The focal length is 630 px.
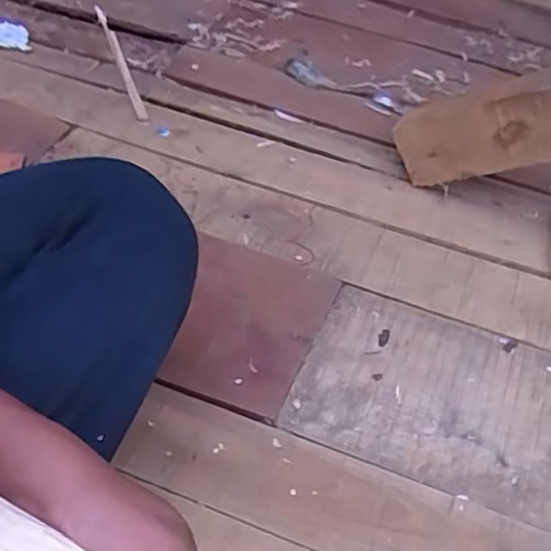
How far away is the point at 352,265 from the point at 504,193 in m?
0.254

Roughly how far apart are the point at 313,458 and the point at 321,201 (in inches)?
13.99

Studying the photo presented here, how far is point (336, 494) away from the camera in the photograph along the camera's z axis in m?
0.520

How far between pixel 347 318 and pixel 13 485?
43.2 cm

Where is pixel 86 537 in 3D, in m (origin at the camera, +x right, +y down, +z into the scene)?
(-0.085, 0.118, 0.280)

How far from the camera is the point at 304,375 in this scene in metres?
0.612

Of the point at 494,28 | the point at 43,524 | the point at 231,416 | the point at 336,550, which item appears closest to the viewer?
the point at 43,524

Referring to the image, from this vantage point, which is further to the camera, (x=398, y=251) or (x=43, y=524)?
(x=398, y=251)

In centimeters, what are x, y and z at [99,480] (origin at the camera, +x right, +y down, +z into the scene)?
(-8.4, 9.8, 29.9)

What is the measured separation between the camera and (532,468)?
21.62 inches

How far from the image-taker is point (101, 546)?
28.0cm

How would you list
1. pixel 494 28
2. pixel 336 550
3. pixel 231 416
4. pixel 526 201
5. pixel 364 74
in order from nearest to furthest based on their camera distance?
1. pixel 336 550
2. pixel 231 416
3. pixel 526 201
4. pixel 364 74
5. pixel 494 28

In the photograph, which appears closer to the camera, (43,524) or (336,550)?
(43,524)

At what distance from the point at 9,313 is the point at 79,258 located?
5.2 cm

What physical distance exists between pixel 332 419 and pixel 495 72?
71.1cm

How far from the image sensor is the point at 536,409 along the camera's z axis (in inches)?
23.42

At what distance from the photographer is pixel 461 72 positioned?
102.3 centimetres

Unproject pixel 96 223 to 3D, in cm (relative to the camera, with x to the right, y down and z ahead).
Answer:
(-11.5, -3.3, 42.0)

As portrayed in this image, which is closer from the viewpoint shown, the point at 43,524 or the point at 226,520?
the point at 43,524

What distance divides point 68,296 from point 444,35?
3.026 feet

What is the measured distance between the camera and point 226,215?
77.0cm

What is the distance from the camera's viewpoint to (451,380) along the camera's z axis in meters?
0.616

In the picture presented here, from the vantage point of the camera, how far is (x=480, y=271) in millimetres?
720
